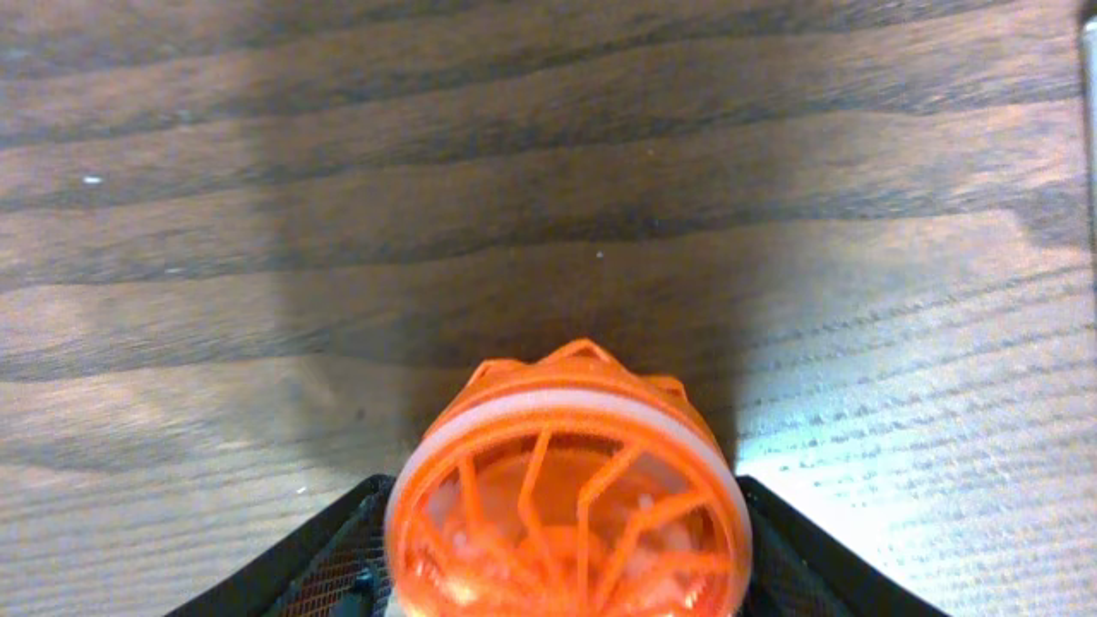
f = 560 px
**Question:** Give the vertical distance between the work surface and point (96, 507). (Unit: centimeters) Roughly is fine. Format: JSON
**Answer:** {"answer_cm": 0}

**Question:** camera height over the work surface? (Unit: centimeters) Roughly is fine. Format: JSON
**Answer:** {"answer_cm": 9}

